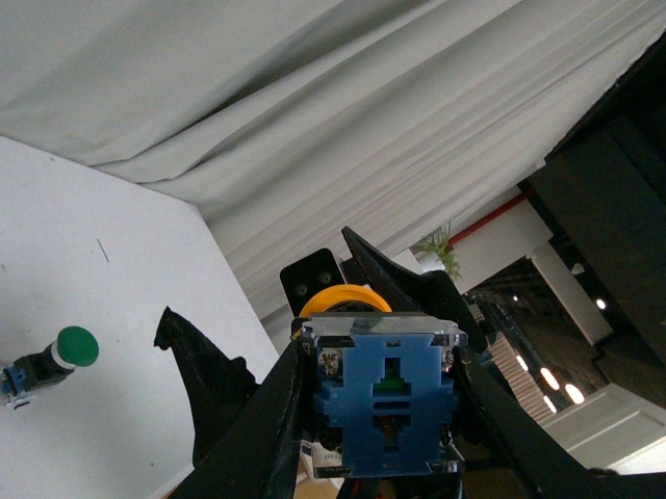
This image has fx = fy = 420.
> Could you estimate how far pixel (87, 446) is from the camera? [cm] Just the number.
38.5
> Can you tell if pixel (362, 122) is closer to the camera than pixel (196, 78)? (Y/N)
N
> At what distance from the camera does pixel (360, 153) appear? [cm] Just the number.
95.1
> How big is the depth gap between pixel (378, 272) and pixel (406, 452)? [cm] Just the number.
13.2
